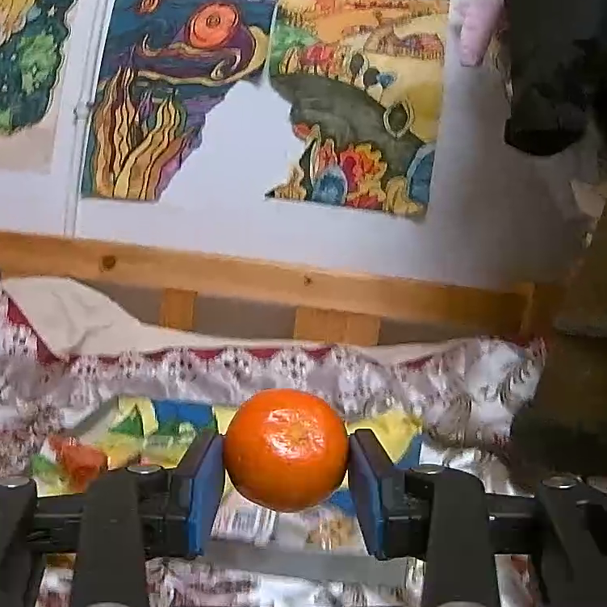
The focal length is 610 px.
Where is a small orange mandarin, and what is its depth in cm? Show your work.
Pixel: (286, 447)
Opposite edges: (286, 388), (286, 512)
Apparent size = 512 − 388 = 124 px
True size ≈ 3.0 cm
Distance = focal length × true size ÷ apparent size = 610 × 3.0 ÷ 124 = 14.8 cm
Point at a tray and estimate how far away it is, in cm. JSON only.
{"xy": [328, 567], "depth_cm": 41.7}
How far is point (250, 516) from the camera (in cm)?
47.3
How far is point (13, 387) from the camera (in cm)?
71.3
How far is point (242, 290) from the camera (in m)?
0.84
